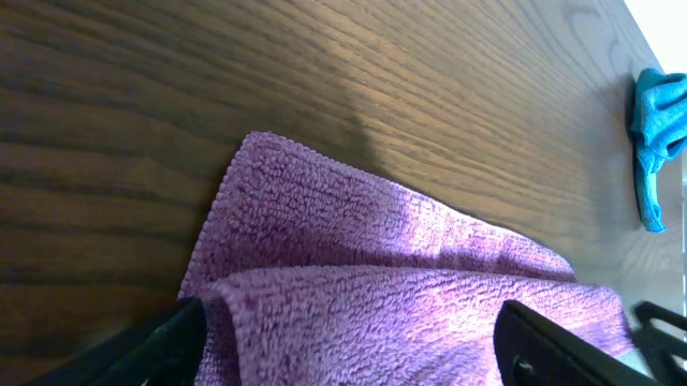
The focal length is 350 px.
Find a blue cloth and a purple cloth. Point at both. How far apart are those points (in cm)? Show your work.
Blue cloth: pixel (659, 119), depth: about 40.6 cm
Purple cloth: pixel (354, 280), depth: about 11.5 cm
Offset across the image: about 38.3 cm
Depth offset = 40.6 - 11.5 = 29.1 cm
Distance = sqrt(offset across the image^2 + depth offset^2) = sqrt(38.3^2 + 29.1^2) = 48.1 cm
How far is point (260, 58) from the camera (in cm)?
11.4
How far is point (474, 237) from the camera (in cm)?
19.4
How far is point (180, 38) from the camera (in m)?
0.099
